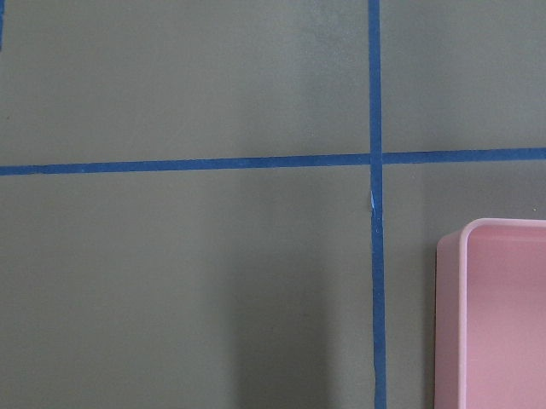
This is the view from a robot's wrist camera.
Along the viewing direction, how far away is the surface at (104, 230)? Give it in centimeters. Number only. 39.3
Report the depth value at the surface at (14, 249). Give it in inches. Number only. 16.1
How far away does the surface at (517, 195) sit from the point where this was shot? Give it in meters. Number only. 0.331
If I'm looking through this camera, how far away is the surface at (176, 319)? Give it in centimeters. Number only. 37.3
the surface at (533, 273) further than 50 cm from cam no
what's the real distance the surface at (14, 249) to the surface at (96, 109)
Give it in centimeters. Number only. 16.9
